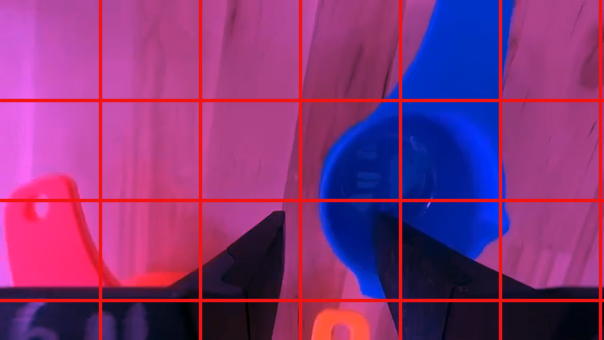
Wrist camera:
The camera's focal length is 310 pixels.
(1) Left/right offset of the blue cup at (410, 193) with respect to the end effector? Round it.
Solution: right 4 cm
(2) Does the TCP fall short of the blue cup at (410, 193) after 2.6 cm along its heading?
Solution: yep
